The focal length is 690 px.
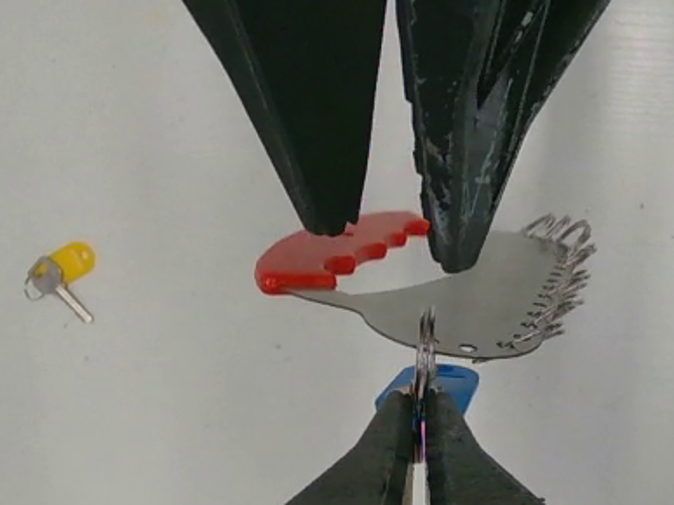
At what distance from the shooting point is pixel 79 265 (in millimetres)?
478

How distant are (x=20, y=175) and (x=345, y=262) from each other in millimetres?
376

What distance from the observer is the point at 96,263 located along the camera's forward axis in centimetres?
47.5

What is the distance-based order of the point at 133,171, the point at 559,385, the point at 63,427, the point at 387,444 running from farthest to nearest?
1. the point at 63,427
2. the point at 133,171
3. the point at 559,385
4. the point at 387,444

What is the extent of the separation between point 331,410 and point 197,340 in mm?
100

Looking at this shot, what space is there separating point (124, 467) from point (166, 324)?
4.65 inches

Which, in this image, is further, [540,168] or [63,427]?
[63,427]

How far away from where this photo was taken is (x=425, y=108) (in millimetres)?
98

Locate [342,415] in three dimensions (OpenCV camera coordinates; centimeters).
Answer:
(0.4, 10.5, 43.4)

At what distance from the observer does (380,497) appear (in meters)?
0.08

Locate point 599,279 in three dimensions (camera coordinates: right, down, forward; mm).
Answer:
(147, 15, 368)

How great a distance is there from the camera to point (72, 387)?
500 mm

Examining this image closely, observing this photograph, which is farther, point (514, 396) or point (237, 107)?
point (237, 107)

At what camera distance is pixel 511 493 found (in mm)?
83

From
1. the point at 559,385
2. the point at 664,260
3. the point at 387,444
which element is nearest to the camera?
the point at 387,444

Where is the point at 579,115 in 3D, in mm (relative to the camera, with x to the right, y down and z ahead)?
(129, -73, 359)

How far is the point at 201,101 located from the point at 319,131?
1.055 ft

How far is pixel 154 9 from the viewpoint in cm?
43.2

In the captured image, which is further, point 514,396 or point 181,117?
point 181,117

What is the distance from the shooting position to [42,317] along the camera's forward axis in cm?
49.8

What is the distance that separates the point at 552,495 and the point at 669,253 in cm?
16.3

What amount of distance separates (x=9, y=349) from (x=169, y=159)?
0.19m

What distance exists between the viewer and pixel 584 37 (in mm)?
116
